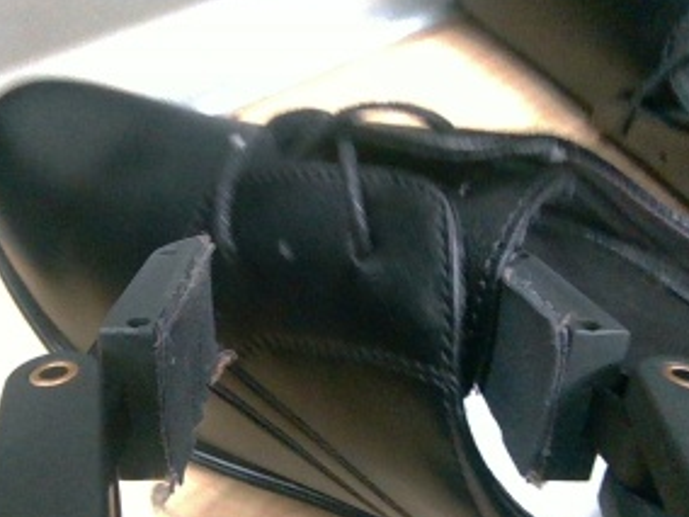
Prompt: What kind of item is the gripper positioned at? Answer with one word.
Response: Shoe

Prompt: Is pixel <277, 6> more in the foreground than pixel <107, 175>?
Response: nope

Prompt: Which sits further from the lens, the shoe at <345, 231> or pixel <18, 353>?
Response: pixel <18, 353>

Prompt: How far apart, point to point, are pixel <369, 375> and pixel <18, 496> in cm? Just the number.
Response: 6.2

Prompt: how far away is pixel <277, 6> from pixel <18, 353>
(in cm) Just the number.
Response: 21.5

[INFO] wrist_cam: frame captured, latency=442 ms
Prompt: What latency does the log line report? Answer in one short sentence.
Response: The reported latency is 442 ms.

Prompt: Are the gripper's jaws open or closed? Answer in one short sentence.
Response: The gripper's jaws are open.

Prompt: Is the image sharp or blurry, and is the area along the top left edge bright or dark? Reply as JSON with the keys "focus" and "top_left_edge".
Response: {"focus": "blurry", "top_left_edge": "bright"}

